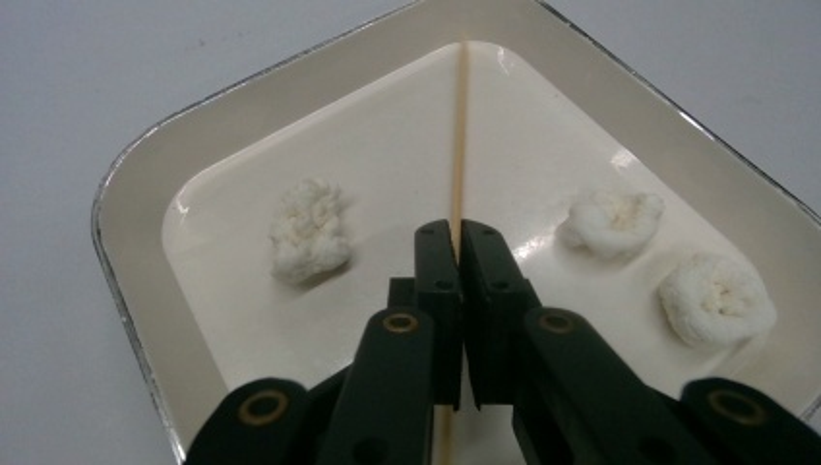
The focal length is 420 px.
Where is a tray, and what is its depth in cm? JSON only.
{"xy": [339, 117], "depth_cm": 14.1}
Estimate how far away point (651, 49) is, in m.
0.157
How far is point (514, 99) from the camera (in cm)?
14.3
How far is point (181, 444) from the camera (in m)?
0.084
